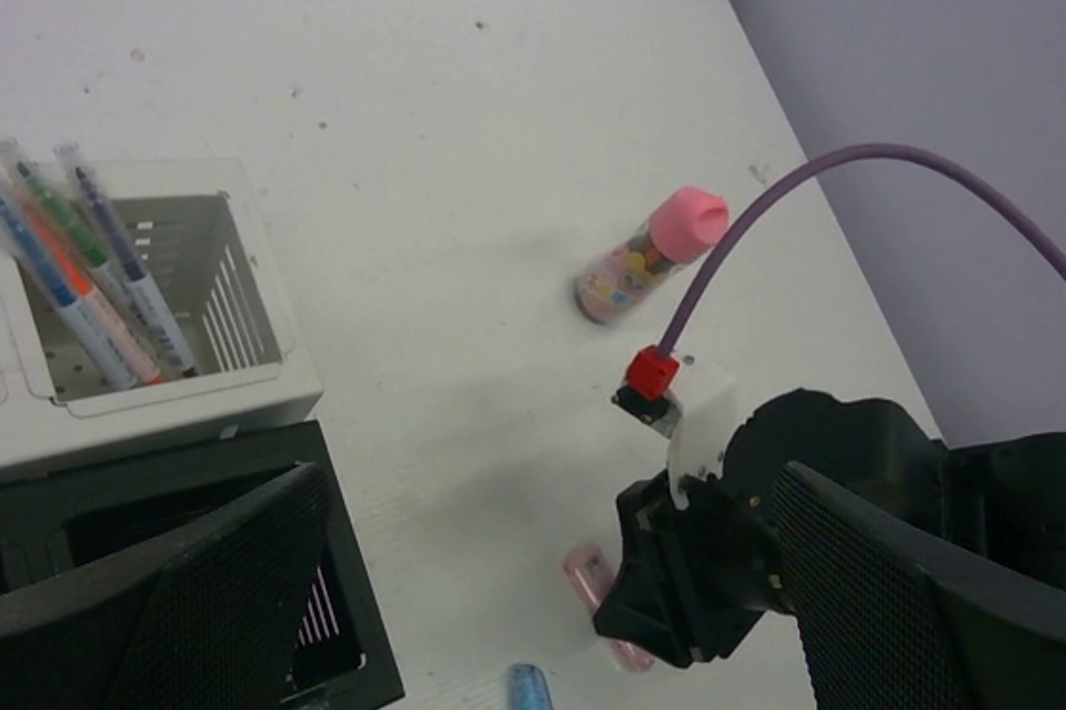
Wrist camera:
**Question:** Give your best guess for how wide the pink-capped small bottle at pixel x=688, y=223 is.
A. 2.4 inches
B. 1.4 inches
**Answer:** B

**Question:** how far away is the pen at pixel x=141, y=284 from the camera in this shot
A. 11.1 inches
B. 17.5 inches
**Answer:** A

